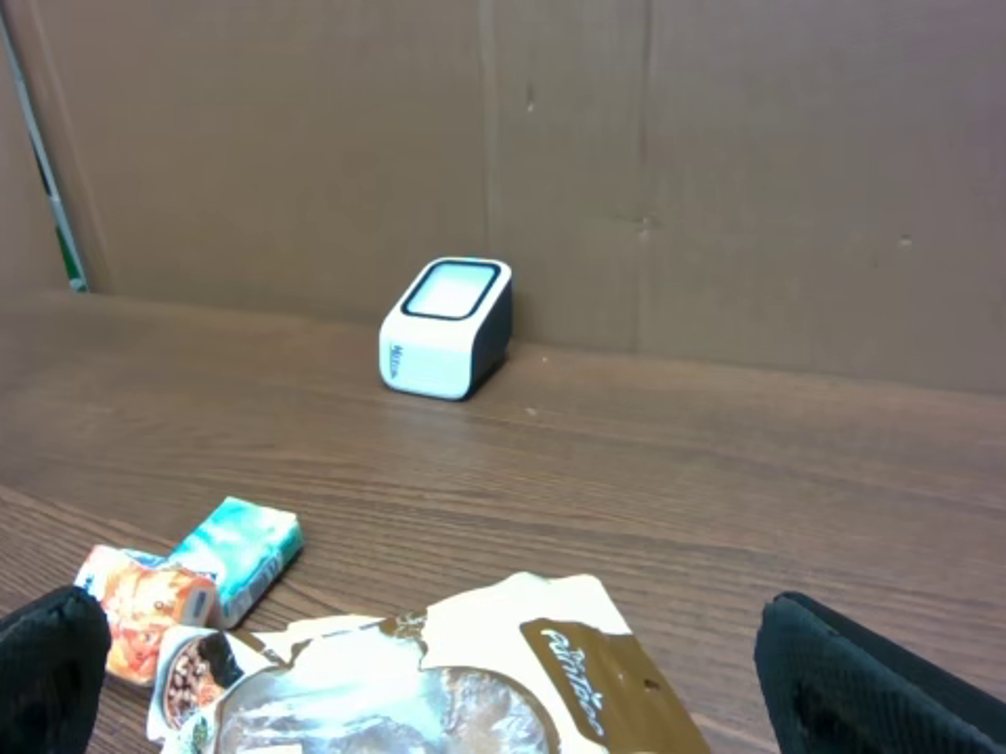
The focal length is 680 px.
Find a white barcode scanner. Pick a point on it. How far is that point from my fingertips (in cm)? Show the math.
Where the fingertips would meet: at (434, 623), depth ≈ 9.5 cm
White barcode scanner: at (445, 338), depth ≈ 55.9 cm
Ahead = object depth - fingertip depth = 55.9 - 9.5 = 46.4 cm
Right of the fingertips ≈ 0.8 cm
Down from the fingertips ≈ -6.4 cm
Distance = √(ahead² + right² + down²) = √(46.4² + 0.8² + (-6.4)²) = 46.8 cm
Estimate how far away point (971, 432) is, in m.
0.466
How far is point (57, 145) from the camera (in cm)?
92.0
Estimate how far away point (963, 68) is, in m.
0.450
